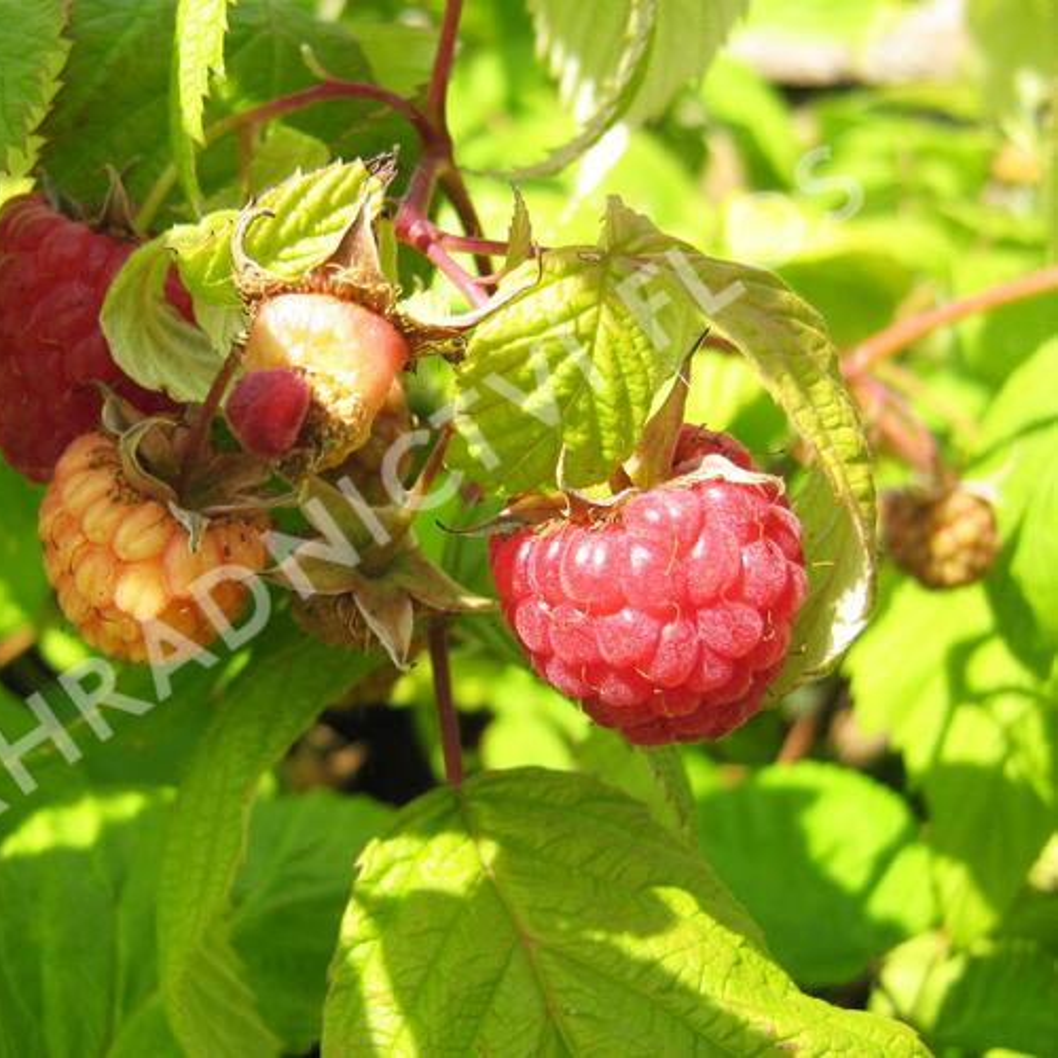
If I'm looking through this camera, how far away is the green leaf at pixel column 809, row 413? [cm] Somewhere near 17.1 centimeters.
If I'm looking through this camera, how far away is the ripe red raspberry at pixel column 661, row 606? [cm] Somewhere near 17.5 centimeters.
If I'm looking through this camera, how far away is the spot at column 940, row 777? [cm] Somewhere near 26.3 centimeters.
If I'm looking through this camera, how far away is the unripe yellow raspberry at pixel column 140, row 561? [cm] Somewhere near 18.0 centimeters.
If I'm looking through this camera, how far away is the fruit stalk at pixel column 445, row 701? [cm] Somewhere near 20.0 centimeters.
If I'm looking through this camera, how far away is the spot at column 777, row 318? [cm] Somewhere near 17.3 centimeters.
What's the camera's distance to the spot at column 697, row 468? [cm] It's about 18.0 centimeters away.
